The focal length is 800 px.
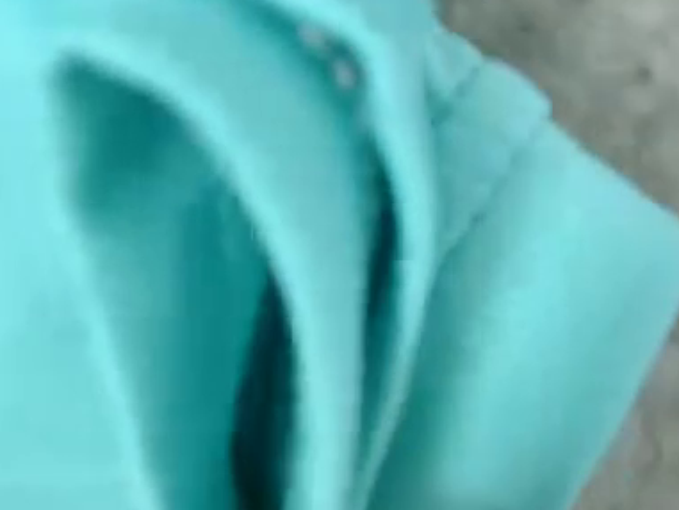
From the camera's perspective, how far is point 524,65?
0.130 meters

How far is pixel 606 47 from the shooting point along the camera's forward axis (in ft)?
0.430

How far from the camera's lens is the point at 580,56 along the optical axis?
13.1cm

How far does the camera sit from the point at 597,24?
0.130m

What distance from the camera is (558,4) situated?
0.128 meters

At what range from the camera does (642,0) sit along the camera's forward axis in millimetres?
129

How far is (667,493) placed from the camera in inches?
6.26

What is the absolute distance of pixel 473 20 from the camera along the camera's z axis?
12.7 cm
